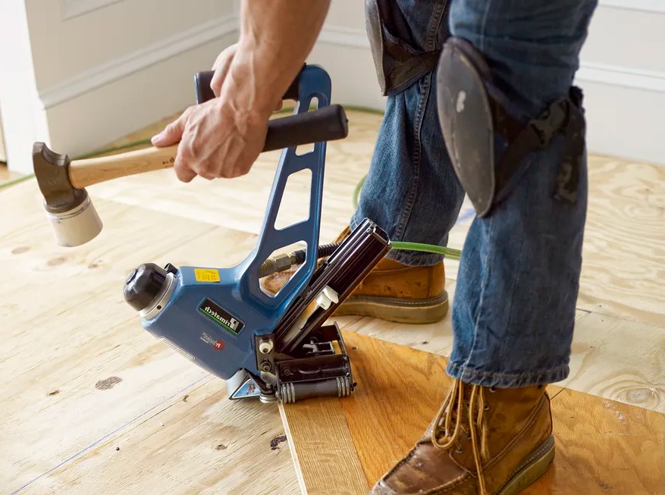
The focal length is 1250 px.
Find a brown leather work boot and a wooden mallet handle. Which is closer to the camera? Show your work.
Brown leather work boot: at (388, 291), depth ≈ 189.8 cm
Wooden mallet handle: at (164, 157), depth ≈ 153.6 cm
Depths: 153.6 < 189.8
Closer: wooden mallet handle
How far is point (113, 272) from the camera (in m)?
2.060
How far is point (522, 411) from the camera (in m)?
1.499
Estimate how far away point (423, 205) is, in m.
1.796
